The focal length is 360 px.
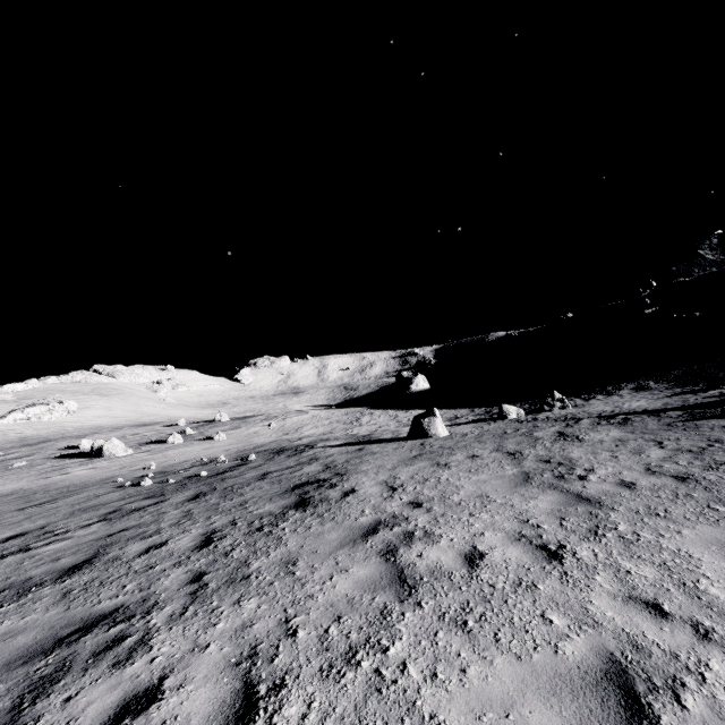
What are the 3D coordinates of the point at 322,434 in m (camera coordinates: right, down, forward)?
(-2.94, 5.26, 26.53)

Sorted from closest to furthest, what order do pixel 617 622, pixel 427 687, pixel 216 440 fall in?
pixel 427 687
pixel 617 622
pixel 216 440

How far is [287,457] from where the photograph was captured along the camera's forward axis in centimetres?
1599

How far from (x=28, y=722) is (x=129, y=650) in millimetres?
881

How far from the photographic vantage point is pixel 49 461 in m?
24.3

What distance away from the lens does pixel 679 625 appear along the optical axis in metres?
3.53

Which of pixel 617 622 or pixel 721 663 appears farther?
pixel 617 622

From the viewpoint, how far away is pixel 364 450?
15.0 meters

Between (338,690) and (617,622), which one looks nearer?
(338,690)

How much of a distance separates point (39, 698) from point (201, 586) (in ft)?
6.26

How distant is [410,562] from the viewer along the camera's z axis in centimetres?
521

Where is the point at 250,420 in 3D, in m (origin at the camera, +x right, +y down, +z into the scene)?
(-12.22, 6.39, 39.69)

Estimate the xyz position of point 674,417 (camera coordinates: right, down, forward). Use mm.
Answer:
(10499, 1848, 12195)

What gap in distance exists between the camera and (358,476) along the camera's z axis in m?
10.3

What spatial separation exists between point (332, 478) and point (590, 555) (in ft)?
22.5

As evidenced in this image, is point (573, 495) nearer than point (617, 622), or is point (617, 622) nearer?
point (617, 622)

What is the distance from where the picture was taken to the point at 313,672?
11.2ft

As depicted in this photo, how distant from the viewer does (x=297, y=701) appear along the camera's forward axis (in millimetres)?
3109

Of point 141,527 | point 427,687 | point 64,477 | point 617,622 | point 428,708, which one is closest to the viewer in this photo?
point 428,708

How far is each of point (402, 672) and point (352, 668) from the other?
47 cm

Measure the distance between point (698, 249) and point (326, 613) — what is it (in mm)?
65963

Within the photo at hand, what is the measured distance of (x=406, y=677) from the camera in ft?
10.6

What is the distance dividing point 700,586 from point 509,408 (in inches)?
651
